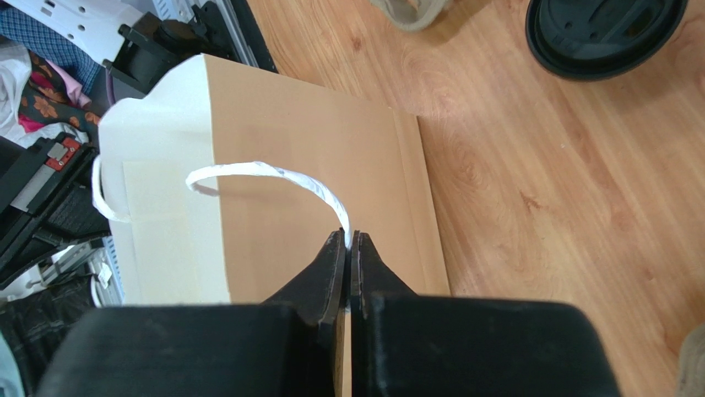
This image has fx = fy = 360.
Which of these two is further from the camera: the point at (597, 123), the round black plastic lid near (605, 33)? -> The point at (597, 123).
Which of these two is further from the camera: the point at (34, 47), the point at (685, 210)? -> The point at (34, 47).
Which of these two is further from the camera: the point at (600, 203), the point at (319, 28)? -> The point at (319, 28).
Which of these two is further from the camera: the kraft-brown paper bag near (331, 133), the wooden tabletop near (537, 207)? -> The wooden tabletop.
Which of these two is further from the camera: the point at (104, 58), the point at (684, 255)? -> The point at (104, 58).
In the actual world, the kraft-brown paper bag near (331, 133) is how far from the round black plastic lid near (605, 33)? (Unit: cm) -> 19.0 cm.
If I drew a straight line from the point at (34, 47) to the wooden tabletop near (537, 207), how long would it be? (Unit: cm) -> 85.5 cm.
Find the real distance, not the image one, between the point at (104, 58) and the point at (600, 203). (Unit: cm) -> 52.7 cm.
